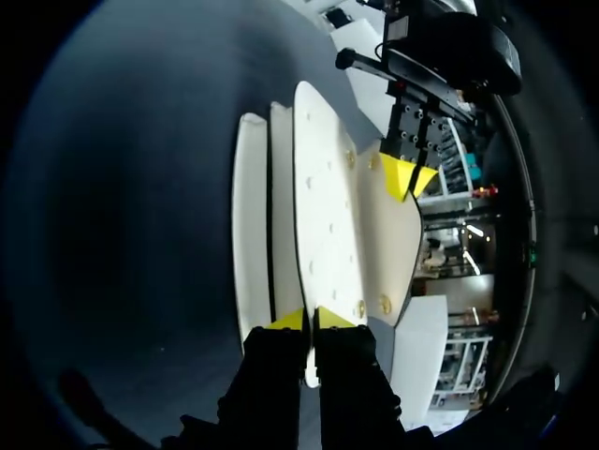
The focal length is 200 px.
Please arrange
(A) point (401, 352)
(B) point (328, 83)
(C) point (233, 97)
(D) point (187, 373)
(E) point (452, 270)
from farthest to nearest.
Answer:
(E) point (452, 270) → (A) point (401, 352) → (B) point (328, 83) → (C) point (233, 97) → (D) point (187, 373)

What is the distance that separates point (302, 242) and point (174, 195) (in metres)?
0.081

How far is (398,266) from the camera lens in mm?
149

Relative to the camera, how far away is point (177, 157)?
0.319 ft

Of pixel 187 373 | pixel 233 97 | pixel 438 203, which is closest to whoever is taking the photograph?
pixel 187 373

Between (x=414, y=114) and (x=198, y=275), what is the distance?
0.187 metres

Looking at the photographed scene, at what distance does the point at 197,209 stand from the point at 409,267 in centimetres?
15.5

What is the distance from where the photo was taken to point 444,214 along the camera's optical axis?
2.227m

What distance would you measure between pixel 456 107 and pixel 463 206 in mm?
2808

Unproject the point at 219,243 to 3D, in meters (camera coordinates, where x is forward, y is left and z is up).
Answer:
(0.119, 0.058, -0.007)

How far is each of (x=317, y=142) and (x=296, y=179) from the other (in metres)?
0.041

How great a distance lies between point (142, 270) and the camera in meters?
0.076

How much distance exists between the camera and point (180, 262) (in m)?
0.096

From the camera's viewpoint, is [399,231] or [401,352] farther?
[401,352]

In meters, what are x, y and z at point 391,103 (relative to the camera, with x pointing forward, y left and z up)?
(0.389, -0.205, 0.322)

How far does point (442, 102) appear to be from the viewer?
0.106 m

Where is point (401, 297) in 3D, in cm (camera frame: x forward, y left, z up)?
(14.3, -7.4, -5.3)

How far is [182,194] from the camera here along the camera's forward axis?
0.330 feet

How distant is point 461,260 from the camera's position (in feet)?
10.410

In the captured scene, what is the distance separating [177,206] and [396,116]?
161 millimetres

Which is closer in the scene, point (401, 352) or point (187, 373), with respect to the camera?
point (187, 373)

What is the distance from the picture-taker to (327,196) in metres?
0.128

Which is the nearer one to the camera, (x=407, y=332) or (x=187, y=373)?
(x=187, y=373)
